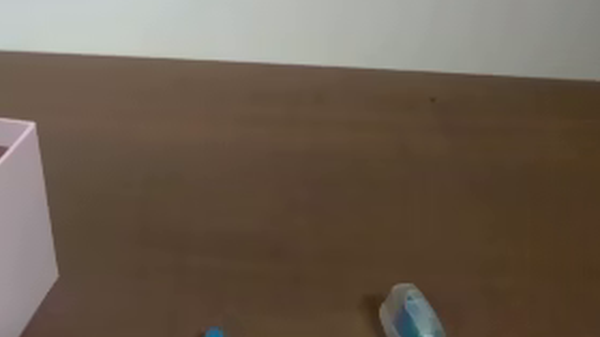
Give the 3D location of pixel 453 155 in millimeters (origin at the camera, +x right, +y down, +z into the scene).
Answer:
(107, -9, 502)

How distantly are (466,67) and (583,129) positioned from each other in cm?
11.9

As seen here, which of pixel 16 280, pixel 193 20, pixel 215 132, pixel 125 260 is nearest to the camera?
pixel 16 280

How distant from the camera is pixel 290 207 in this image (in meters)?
0.433

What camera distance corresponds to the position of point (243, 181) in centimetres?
45.7

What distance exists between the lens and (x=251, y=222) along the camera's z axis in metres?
0.417

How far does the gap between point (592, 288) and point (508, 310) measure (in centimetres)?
5.3

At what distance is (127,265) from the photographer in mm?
376

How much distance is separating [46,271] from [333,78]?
1.075ft

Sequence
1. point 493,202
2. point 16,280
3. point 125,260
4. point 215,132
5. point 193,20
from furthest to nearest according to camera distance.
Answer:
point 193,20, point 215,132, point 493,202, point 125,260, point 16,280

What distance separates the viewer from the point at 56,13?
598 millimetres

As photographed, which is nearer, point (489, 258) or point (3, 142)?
point (3, 142)

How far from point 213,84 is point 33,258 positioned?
277mm

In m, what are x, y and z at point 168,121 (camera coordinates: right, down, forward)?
(-0.101, -0.036, 0.522)

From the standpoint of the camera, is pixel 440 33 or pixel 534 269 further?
pixel 440 33

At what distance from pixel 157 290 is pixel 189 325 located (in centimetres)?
3.1

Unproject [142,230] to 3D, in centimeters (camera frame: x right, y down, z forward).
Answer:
(-9.3, 3.6, 40.3)

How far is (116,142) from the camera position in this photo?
0.488 m

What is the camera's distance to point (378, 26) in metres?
0.604

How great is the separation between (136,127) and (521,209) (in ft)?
0.894

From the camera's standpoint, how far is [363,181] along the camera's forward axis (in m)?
0.464

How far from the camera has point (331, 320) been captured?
13.80 inches

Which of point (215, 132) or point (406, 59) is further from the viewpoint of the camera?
point (406, 59)
